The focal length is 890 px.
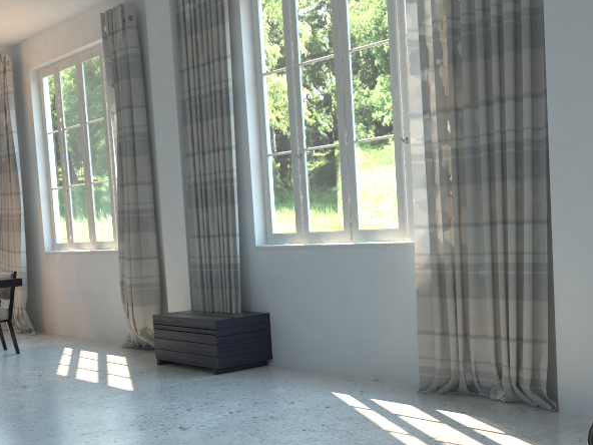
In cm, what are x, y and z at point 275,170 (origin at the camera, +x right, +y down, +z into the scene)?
(-15, -39, 679)

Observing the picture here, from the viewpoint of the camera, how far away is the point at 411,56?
213 inches

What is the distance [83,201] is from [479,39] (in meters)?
5.50

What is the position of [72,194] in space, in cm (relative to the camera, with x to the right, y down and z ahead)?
(-238, -29, 956)

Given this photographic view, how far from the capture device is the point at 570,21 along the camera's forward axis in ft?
14.8

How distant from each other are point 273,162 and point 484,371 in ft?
8.23

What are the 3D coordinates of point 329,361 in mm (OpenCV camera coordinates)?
(231, 986, 6255)

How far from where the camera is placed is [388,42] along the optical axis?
5811 millimetres

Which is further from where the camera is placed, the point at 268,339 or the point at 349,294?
the point at 268,339

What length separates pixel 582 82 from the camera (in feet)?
14.6

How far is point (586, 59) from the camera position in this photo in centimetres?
444

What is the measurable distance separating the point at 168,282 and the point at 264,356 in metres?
1.38

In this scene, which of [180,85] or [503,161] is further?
[180,85]

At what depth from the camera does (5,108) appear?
10.1 meters

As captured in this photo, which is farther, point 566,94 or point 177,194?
point 177,194

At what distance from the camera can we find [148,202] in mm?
7908

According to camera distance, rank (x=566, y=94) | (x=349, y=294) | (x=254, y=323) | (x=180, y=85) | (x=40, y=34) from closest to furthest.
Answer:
1. (x=566, y=94)
2. (x=349, y=294)
3. (x=254, y=323)
4. (x=180, y=85)
5. (x=40, y=34)

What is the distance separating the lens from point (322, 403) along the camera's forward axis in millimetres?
5243

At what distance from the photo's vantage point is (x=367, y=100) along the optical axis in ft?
19.6

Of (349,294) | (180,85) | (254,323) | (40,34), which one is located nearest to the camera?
(349,294)

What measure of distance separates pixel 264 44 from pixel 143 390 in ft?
8.93

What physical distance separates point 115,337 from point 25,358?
3.23 feet

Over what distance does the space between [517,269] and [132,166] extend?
4086mm
